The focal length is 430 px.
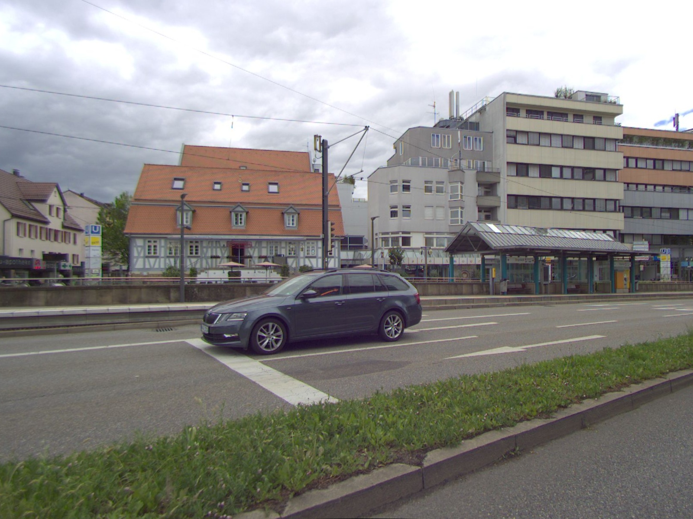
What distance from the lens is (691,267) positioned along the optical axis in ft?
203

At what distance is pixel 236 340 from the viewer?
7.20m

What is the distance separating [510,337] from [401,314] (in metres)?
2.51

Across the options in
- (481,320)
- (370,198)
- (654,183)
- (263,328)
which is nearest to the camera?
(263,328)

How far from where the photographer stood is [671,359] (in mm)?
5527

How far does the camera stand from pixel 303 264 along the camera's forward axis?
119 ft

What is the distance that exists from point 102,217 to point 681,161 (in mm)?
80384

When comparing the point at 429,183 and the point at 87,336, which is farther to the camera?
the point at 429,183

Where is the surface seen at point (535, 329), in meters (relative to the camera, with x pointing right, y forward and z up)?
(4.59, 10.10, -1.63)

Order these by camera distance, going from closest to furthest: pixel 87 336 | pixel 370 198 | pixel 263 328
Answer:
pixel 263 328 → pixel 87 336 → pixel 370 198

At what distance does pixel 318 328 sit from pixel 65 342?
18.5ft

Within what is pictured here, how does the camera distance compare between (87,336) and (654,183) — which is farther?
(654,183)

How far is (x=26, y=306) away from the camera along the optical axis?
1483 centimetres

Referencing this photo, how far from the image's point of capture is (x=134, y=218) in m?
37.1

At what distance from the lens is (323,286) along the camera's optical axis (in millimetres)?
8597

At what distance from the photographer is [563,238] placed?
32930 millimetres

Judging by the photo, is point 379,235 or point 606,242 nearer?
point 606,242

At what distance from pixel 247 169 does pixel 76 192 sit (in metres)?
44.0

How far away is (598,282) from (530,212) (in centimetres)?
1770

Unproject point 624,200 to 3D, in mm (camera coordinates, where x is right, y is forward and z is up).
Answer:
(40107, 59481, 8125)

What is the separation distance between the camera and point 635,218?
59.7 meters

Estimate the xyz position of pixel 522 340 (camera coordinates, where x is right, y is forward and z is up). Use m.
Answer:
(3.64, 8.61, -1.61)

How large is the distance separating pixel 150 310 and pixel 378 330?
31.5 feet
